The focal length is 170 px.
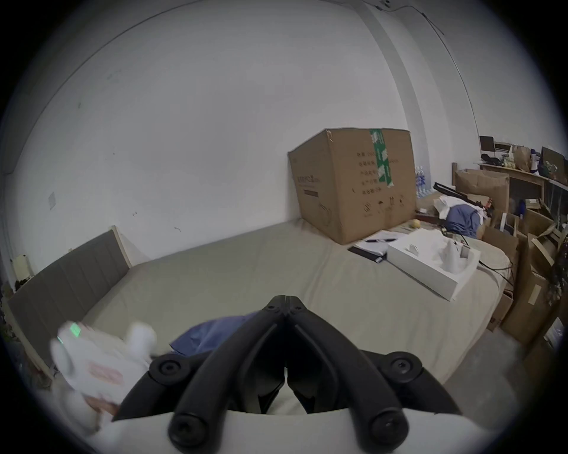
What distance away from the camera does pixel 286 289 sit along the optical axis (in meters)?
0.50

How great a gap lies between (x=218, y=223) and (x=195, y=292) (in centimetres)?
65.6

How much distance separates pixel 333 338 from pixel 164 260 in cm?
125.9

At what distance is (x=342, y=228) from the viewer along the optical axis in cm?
68.8

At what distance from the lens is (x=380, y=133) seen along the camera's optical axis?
605 millimetres

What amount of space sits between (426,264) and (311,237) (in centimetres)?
57.9

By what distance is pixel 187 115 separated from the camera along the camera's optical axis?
0.89 m

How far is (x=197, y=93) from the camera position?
85.9cm

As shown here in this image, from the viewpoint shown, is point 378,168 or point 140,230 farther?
point 140,230

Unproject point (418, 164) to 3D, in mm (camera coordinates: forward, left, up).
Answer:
(1389, -1483, 691)

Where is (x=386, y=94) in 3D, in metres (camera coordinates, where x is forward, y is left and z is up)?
(1.144, -1.052, 1.361)

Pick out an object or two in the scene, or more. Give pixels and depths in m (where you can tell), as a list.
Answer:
- grey padded headboard (67, 285)
- open white box (430, 268): 0.329 m

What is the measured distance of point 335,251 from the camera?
66.8 cm

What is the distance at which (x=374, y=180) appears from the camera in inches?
25.81

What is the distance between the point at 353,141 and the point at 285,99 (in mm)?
776

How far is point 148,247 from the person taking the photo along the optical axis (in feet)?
3.46

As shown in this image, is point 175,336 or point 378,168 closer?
point 175,336

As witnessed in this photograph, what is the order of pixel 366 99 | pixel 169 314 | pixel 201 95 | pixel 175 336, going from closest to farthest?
pixel 175 336, pixel 169 314, pixel 201 95, pixel 366 99
